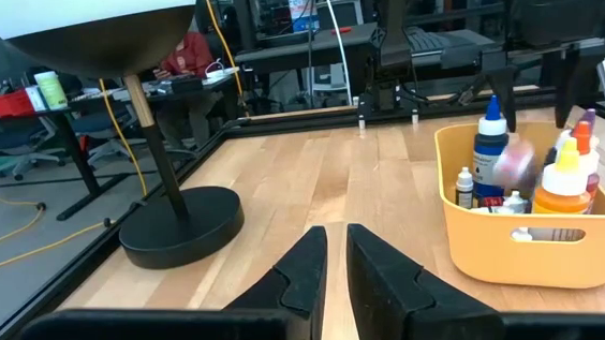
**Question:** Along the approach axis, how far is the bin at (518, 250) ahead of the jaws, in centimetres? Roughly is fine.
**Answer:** 14

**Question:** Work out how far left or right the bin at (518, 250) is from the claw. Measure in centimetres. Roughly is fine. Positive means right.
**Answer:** +15

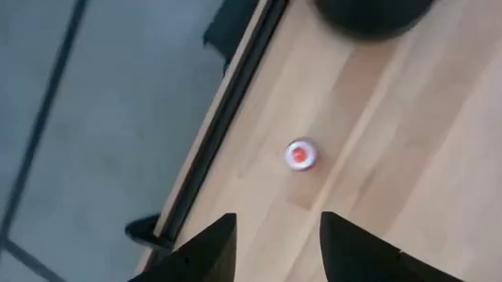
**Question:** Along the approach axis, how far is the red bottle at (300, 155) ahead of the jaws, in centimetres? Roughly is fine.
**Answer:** 28

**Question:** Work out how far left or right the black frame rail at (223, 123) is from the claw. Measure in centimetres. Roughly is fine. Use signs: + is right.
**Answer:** -5

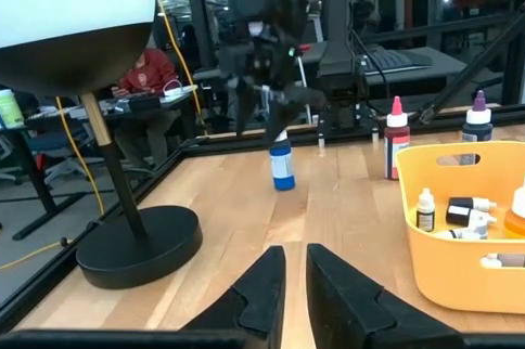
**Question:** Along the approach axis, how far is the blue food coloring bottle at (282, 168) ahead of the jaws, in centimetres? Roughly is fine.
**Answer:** 41

